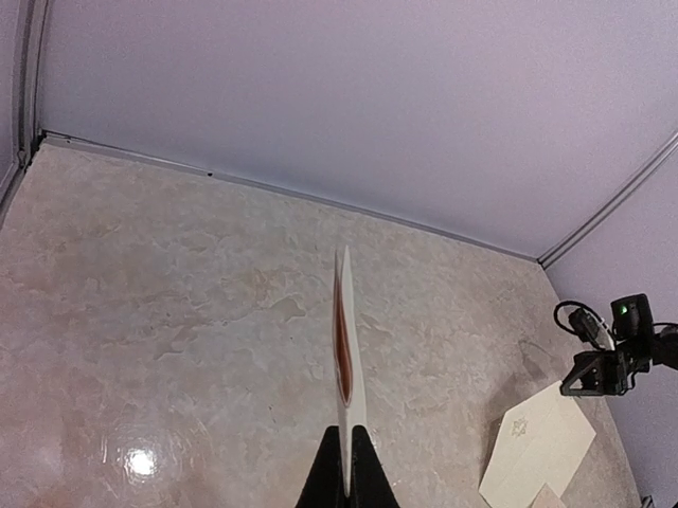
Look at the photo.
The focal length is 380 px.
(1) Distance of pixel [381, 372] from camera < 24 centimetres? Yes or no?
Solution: No
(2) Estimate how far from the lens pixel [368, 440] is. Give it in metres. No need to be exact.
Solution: Depth: 0.08 metres.
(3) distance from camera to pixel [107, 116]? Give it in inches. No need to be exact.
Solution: Somewhere near 15 inches.
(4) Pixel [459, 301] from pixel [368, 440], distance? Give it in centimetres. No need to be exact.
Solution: approx 55 centimetres
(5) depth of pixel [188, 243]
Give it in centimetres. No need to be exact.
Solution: Somewhere near 40 centimetres.
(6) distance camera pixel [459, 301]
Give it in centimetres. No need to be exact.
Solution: Looks like 60 centimetres.
